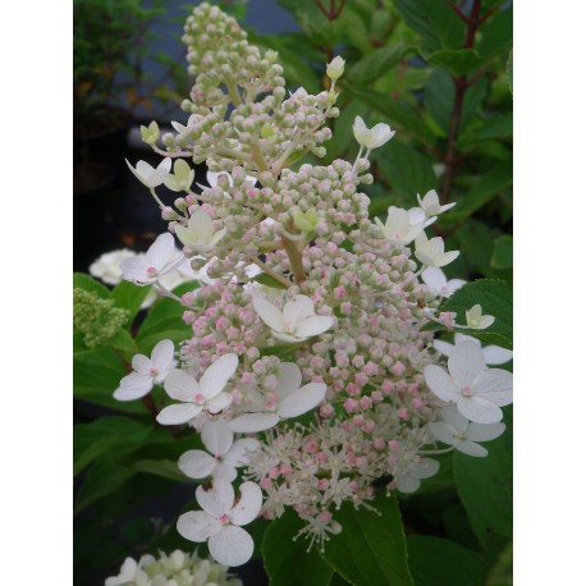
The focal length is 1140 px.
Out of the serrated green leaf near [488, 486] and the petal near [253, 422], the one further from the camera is the serrated green leaf.
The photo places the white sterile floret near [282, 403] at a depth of 34.5 centimetres.
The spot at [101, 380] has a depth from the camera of 50.4 centimetres.
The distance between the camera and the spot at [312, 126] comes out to 35.2 centimetres.
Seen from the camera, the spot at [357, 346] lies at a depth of 36.1 centimetres.
